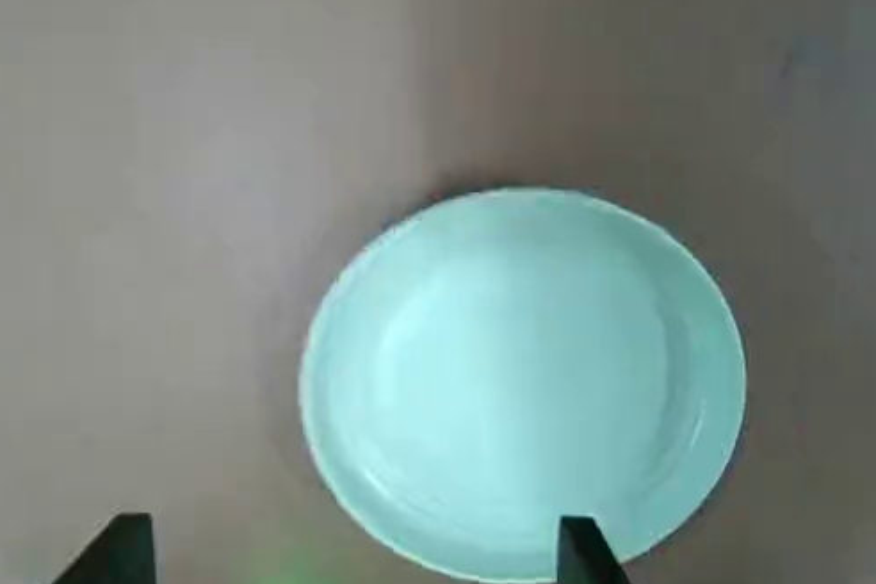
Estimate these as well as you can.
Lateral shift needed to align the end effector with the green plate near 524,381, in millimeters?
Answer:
right: 65 millimeters
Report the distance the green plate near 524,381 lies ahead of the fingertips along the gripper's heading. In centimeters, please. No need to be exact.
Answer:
17 centimeters
